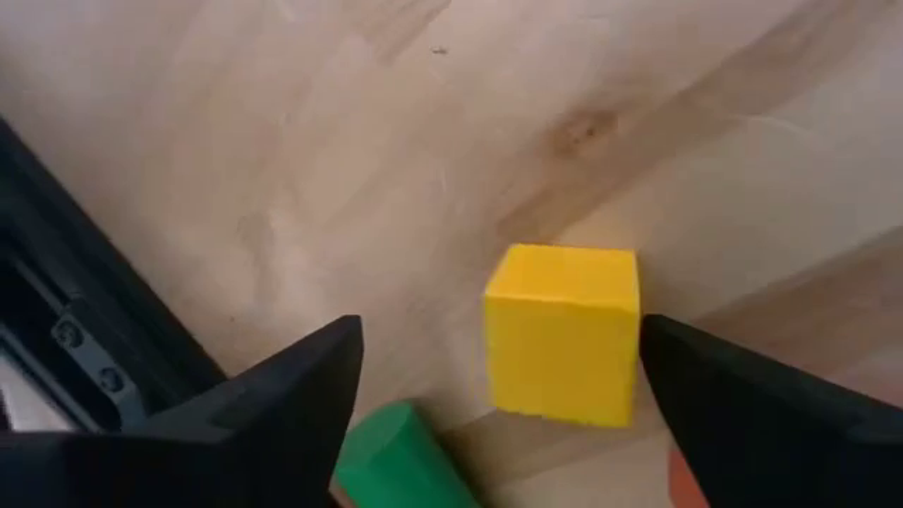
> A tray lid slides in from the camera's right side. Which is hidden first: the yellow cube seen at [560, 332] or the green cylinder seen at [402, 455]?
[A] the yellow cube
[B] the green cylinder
[A]
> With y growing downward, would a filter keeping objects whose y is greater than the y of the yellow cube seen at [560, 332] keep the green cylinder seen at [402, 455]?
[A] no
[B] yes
[B]
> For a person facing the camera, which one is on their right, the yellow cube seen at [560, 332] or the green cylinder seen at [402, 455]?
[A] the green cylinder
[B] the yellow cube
[A]
